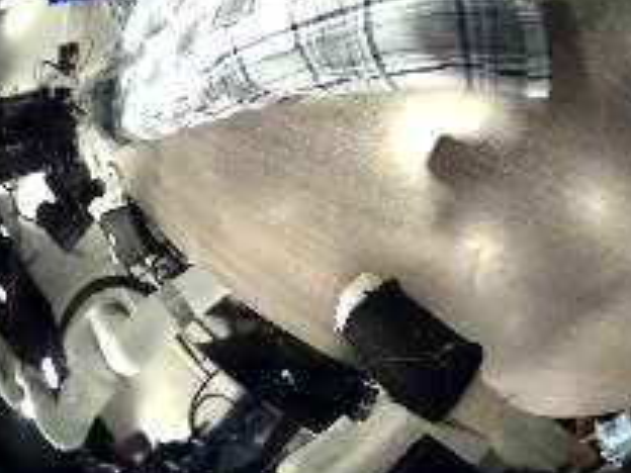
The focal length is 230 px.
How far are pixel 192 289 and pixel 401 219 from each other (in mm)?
465

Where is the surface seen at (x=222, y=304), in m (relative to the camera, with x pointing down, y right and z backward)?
(0.186, -0.247, -0.599)

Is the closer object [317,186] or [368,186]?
[368,186]

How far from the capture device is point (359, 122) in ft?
0.380

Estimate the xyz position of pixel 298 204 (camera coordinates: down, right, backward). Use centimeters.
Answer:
(-2.4, -1.3, -17.5)

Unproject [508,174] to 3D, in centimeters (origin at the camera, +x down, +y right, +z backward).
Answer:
(-2.8, 9.5, -8.6)

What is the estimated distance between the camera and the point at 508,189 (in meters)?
0.090

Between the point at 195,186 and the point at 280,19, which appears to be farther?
the point at 195,186

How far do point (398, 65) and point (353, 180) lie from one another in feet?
0.253

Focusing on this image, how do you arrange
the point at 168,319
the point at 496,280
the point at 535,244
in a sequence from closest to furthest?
1. the point at 535,244
2. the point at 496,280
3. the point at 168,319

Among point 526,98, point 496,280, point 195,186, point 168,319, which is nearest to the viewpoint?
point 526,98

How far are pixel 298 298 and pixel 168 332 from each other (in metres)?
0.337

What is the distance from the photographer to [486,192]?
0.097 metres

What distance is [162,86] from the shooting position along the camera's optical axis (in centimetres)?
15.1

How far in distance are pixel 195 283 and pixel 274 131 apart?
1.392 feet

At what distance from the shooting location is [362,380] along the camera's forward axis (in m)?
0.457

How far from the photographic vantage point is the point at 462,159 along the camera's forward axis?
0.096 metres

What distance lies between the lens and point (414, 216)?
0.128 meters

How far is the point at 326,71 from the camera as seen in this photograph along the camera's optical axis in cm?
8.2

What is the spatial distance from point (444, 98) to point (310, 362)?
0.522 meters

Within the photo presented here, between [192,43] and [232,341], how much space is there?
2.047ft

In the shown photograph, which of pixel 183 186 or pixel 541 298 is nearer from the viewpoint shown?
pixel 541 298

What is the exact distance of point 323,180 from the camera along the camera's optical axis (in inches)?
5.93
